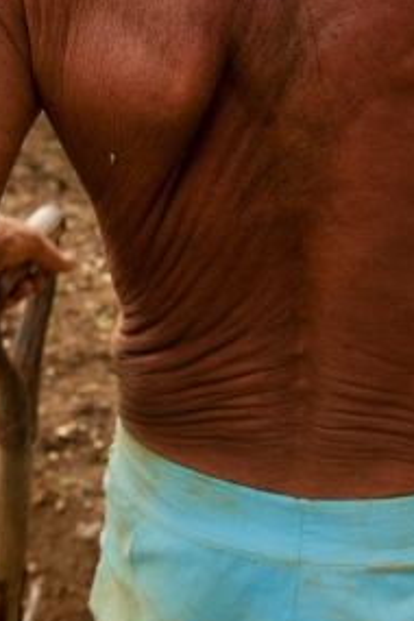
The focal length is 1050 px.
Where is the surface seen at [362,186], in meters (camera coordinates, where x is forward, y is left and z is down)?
(1.16, -0.17, -0.14)

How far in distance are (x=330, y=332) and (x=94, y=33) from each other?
0.45 metres

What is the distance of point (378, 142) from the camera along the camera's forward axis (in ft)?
3.75

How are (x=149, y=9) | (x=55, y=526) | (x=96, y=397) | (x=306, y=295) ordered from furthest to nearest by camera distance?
1. (x=96, y=397)
2. (x=55, y=526)
3. (x=306, y=295)
4. (x=149, y=9)

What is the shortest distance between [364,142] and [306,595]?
0.56 meters

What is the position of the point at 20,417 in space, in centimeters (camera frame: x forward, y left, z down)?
(249, 42, 24)

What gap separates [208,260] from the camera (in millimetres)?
1245

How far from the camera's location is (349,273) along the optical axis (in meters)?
1.21

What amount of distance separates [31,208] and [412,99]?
15.9 feet

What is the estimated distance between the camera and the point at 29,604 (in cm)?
298

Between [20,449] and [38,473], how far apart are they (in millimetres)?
1203

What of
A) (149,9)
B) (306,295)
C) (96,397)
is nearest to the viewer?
(149,9)

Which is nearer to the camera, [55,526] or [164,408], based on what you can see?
[164,408]

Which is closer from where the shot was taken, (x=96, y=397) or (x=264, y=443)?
(x=264, y=443)

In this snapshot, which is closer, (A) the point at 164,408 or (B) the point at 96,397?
(A) the point at 164,408

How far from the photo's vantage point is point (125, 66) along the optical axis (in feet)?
3.53

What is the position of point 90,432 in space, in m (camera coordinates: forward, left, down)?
(3.91, 0.42, 0.43)

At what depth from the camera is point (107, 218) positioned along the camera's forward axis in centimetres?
126

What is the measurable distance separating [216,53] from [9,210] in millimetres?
4789

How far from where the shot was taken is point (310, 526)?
1329 mm

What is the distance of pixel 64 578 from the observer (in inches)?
129

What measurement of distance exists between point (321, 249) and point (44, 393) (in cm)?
303

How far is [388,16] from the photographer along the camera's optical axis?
1086 millimetres
